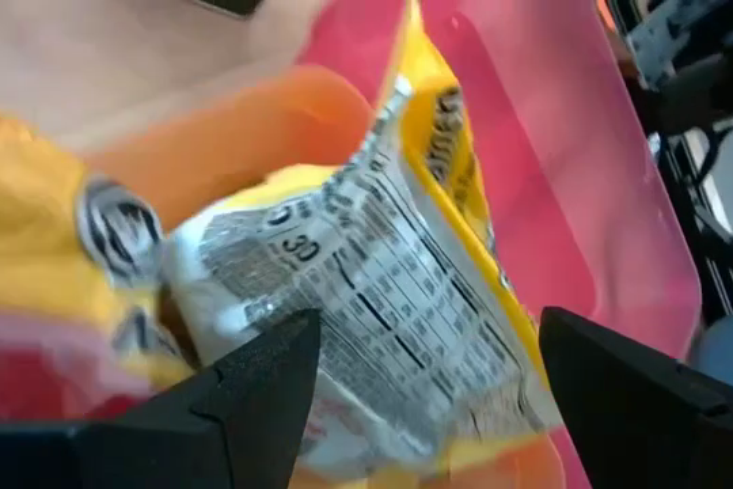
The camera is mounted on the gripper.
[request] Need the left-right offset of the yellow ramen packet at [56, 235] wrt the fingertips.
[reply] Close to 62 mm left.
